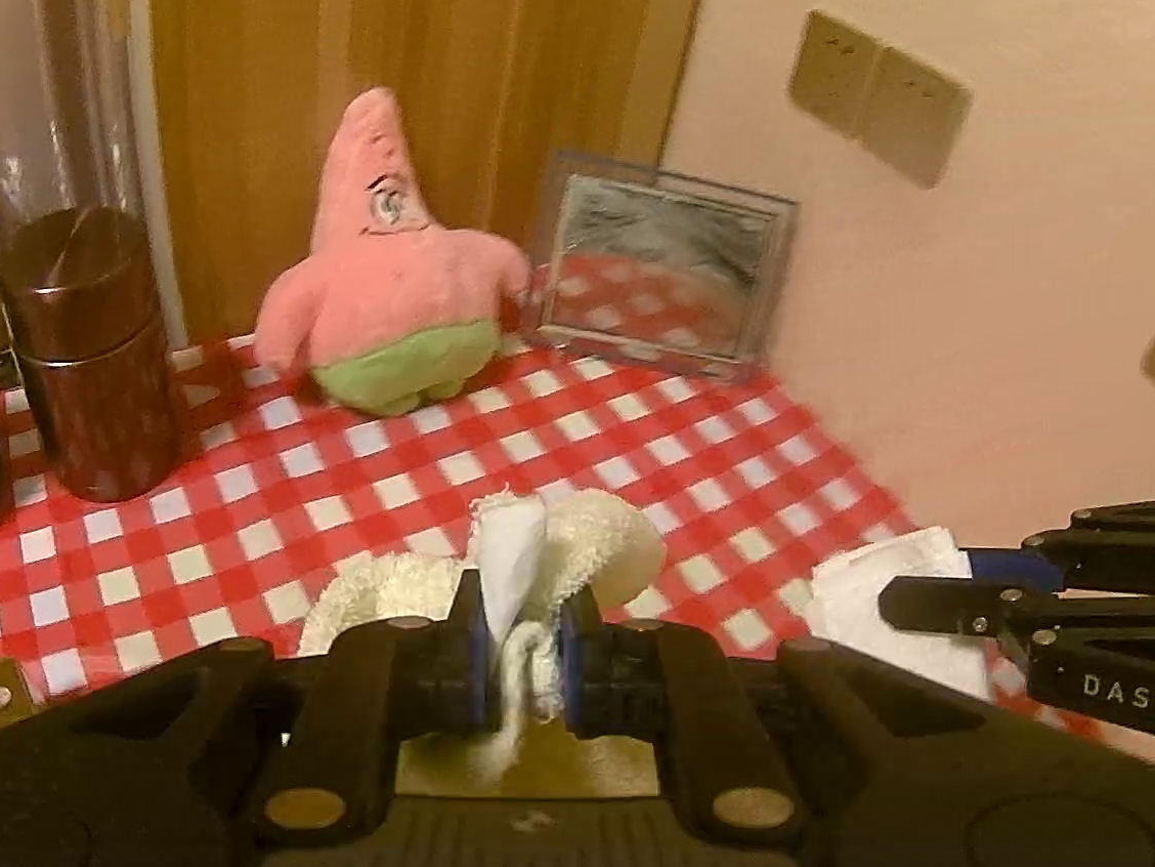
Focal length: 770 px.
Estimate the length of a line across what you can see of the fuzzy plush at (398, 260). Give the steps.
Real size ≈ 16.3 cm
Edge pixels: (314, 224), (500, 305)
Size in the image = √((500 − 314)² + (305 − 224)²) = 203 px
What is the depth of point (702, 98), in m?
0.71
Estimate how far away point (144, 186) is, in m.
0.55
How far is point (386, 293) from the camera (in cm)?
54.1
